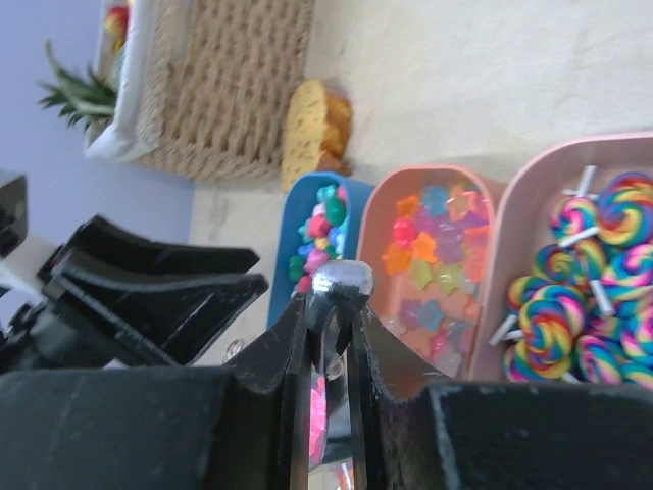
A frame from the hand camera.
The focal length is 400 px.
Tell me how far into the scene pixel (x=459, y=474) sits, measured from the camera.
~3 centimetres

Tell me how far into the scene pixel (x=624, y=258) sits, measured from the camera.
~17 centimetres

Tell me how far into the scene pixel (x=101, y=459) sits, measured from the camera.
~3 centimetres

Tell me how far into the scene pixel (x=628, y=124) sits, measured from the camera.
~19 centimetres

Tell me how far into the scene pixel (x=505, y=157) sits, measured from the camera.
~24 centimetres

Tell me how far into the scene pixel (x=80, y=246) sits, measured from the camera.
~27 centimetres

